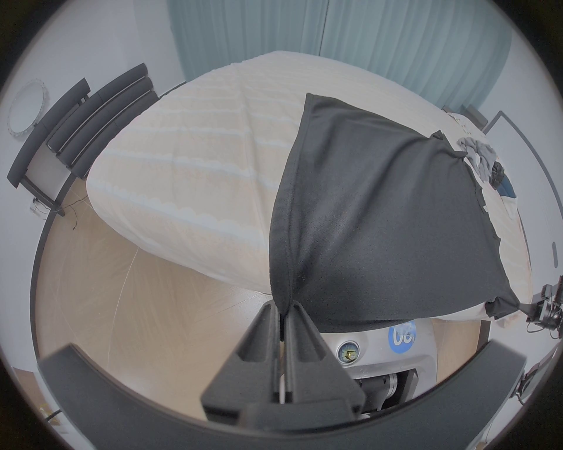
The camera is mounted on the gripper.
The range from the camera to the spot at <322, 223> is six inches.
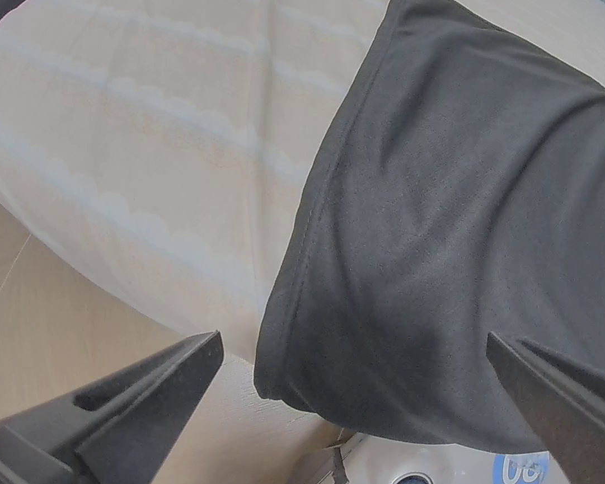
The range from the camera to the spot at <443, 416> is five inches.
